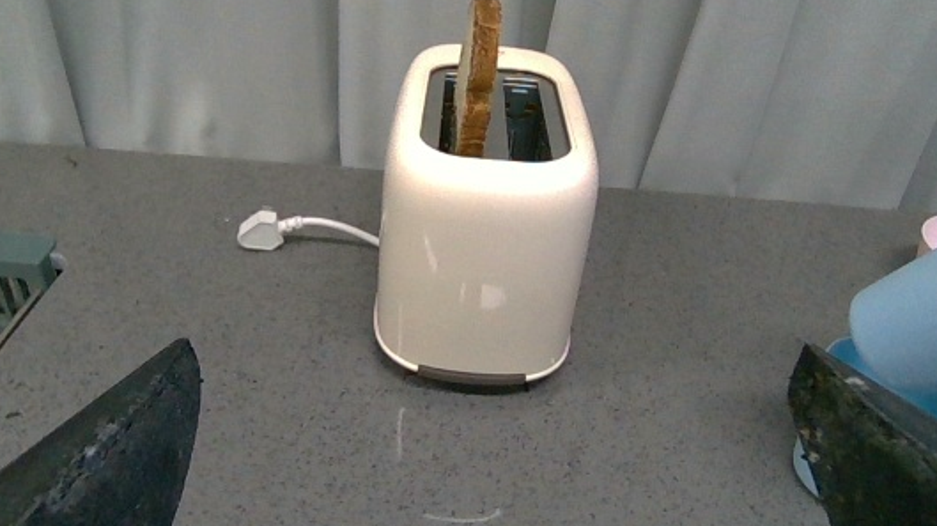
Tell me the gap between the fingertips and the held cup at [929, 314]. 330 mm
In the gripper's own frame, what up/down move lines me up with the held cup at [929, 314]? 133 mm down
